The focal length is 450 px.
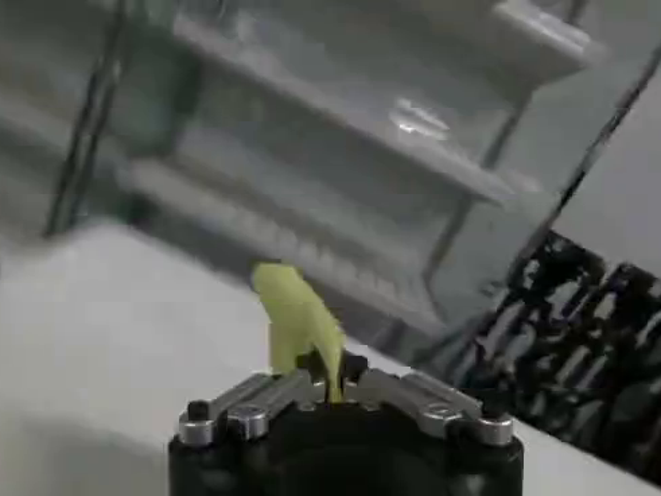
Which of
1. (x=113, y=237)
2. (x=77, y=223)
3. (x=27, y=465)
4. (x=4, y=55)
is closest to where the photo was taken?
(x=27, y=465)

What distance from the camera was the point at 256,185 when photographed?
1.43m

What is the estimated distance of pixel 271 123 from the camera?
1382mm

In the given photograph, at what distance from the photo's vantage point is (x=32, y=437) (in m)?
0.28

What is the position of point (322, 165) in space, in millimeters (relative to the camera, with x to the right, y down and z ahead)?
(-28, -262, 1417)

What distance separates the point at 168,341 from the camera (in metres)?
0.45

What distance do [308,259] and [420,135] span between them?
2.001 ft

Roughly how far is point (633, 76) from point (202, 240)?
118.3cm

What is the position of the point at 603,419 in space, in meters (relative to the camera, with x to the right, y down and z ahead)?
(0.858, 0.541, 1.434)

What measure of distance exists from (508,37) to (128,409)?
1146 millimetres

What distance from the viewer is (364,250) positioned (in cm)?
142.3

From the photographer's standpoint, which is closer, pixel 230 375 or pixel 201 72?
pixel 230 375

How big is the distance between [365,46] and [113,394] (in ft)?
4.19

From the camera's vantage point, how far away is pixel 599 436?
1.44m

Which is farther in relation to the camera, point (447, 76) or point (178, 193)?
point (447, 76)

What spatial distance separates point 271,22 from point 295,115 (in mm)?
280

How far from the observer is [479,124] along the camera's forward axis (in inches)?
56.41

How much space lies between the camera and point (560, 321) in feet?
3.84

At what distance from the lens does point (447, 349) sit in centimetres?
108.5

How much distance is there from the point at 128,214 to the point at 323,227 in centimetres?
62.5

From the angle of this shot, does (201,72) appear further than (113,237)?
Yes

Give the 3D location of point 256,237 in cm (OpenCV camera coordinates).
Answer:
(-18.2, -2.4, 107.6)

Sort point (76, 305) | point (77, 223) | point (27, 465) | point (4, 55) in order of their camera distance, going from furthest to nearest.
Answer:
point (4, 55), point (77, 223), point (76, 305), point (27, 465)
